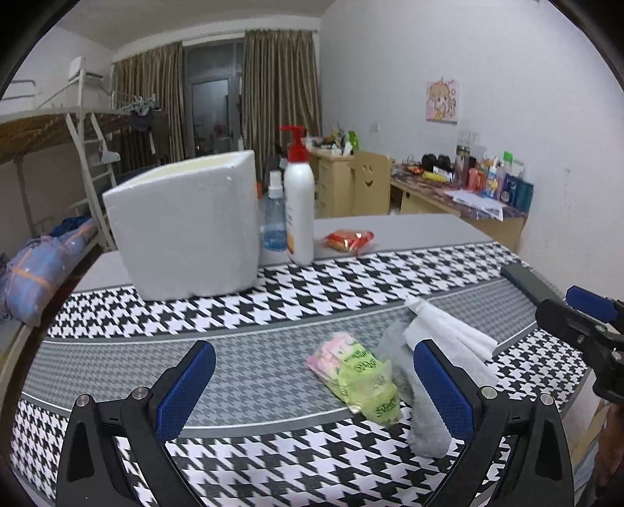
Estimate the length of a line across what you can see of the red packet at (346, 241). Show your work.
Real span ~ 7.6 cm
Edges: (323, 240), (369, 243)
Apparent span = sqrt((369 - 323)**2 + (243 - 240)**2) = 46 px
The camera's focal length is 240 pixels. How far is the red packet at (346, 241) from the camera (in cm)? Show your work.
Depth = focal length * real span / apparent span = 240 * 7.6 / 46 = 39.7 cm
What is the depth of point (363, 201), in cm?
126.5
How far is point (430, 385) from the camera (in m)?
0.09
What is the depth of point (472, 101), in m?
0.87
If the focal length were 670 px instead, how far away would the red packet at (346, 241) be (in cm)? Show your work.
Depth = focal length * real span / apparent span = 670 * 7.6 / 46 = 110.7 cm
